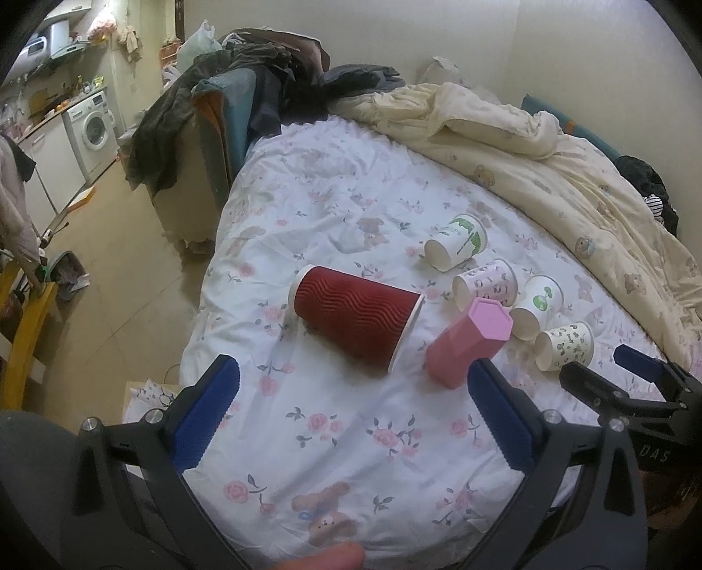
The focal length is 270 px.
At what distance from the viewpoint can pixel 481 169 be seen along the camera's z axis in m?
0.540

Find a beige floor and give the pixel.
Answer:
(109, 272)

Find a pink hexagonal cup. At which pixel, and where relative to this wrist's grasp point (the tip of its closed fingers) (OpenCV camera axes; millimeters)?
(468, 343), offset (106, 22, 98)

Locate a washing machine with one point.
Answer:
(92,127)

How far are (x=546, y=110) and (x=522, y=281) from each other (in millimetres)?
1390

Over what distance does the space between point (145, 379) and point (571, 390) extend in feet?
3.325

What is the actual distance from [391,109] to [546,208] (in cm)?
49.9

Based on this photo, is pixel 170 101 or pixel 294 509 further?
pixel 170 101

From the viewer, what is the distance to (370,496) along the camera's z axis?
0.601ft

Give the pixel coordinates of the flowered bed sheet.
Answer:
(351, 439)

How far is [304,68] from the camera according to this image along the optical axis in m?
0.856

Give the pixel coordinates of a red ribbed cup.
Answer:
(355, 319)

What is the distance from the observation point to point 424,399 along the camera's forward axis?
0.859 feet

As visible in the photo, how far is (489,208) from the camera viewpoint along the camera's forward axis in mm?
503

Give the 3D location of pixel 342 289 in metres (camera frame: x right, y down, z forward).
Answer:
(-0.010, 0.008, 0.263)

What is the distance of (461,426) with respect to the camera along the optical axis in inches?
9.47

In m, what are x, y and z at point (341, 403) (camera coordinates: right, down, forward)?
(-0.012, 0.119, 0.244)

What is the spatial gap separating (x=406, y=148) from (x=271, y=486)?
2.464ft

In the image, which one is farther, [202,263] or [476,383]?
[202,263]

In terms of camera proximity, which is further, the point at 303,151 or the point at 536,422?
the point at 303,151

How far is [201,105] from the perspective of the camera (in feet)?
1.217

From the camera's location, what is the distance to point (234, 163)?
1.613ft
